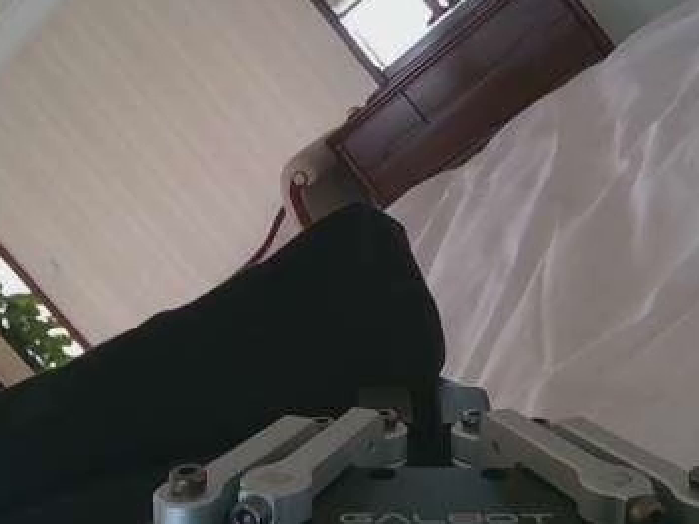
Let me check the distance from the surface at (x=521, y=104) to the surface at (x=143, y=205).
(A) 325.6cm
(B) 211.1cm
B
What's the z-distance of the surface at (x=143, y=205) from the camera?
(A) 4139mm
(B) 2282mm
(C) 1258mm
A
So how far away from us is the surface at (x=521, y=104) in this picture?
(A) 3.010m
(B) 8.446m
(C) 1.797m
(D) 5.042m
A
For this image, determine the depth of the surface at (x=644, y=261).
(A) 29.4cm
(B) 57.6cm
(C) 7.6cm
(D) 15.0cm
B
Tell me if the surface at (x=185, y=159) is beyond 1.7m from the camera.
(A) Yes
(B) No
A
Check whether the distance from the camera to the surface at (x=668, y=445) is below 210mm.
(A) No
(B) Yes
A
